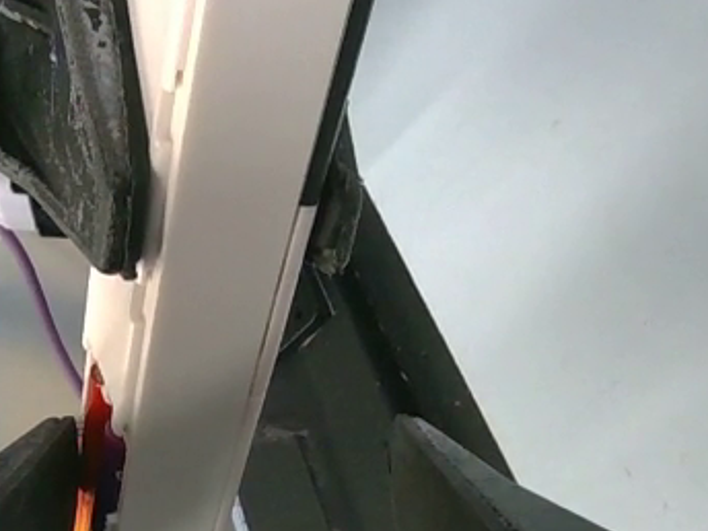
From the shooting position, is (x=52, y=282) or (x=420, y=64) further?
(x=52, y=282)

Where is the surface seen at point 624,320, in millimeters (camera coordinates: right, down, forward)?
(105, 22, 333)

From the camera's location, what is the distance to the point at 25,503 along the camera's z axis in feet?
0.338

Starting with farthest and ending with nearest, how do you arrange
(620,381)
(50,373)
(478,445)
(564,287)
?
(50,373)
(478,445)
(564,287)
(620,381)

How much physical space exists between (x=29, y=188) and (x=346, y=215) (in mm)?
47

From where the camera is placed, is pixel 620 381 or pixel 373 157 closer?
pixel 620 381

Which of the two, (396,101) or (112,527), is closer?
(112,527)

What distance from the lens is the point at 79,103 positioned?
9.8 centimetres

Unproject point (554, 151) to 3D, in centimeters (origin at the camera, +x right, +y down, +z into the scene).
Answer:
(8.6, -4.9, 37.4)

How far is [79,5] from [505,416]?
295 mm

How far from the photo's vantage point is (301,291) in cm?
45.1

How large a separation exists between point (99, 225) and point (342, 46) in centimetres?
3.5

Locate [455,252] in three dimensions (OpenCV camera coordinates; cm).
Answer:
(4.7, -0.6, 39.8)

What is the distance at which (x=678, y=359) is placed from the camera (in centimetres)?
31.5

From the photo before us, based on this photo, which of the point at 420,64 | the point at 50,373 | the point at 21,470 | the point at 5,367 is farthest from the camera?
the point at 5,367

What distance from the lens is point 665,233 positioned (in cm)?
33.1

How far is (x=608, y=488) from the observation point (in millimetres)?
321

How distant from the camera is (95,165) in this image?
0.095 metres

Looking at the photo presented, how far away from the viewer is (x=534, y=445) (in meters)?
0.346

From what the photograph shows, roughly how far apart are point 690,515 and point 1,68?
0.898 ft

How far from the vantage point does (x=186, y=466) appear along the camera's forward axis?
4.69 inches

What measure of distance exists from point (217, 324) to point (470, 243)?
0.971ft

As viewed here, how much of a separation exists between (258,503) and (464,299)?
16.7 centimetres
